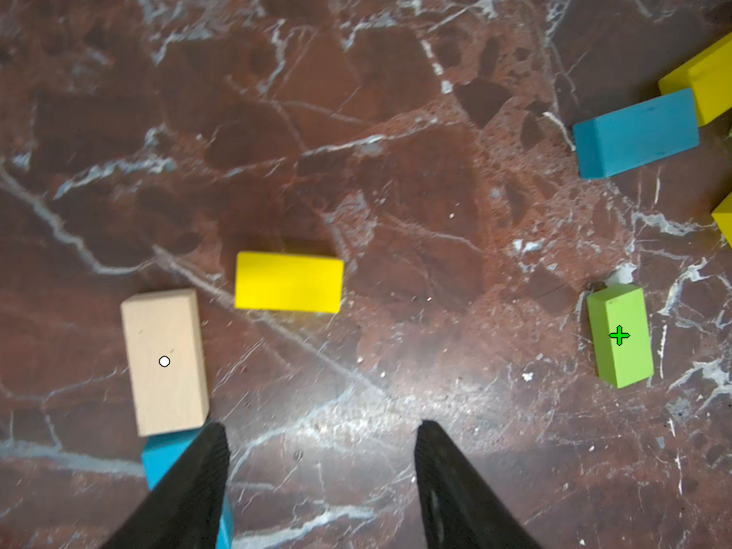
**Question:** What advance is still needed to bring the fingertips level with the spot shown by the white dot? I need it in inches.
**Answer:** 2.0

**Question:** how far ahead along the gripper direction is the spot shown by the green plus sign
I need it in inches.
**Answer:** 3.3

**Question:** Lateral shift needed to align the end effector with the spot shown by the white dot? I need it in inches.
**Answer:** left by 2.8

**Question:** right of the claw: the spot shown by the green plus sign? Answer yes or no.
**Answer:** yes

